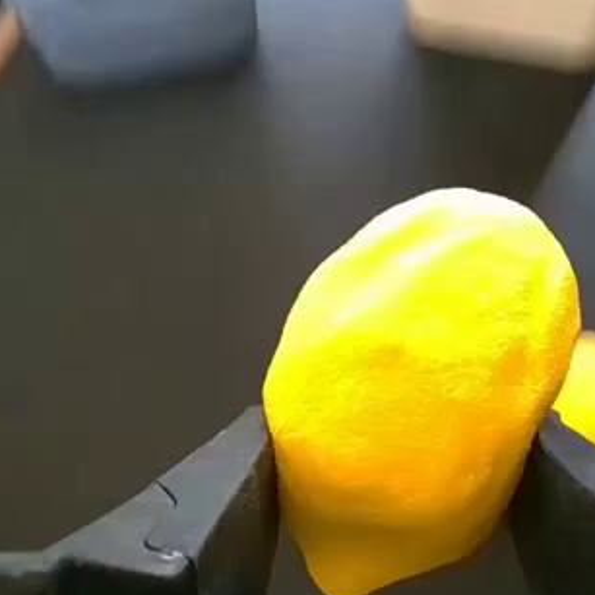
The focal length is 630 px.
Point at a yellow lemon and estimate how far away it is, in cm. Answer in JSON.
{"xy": [421, 361], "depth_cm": 8.2}
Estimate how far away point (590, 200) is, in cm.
29.5
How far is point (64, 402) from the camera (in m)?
0.254
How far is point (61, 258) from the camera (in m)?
0.293
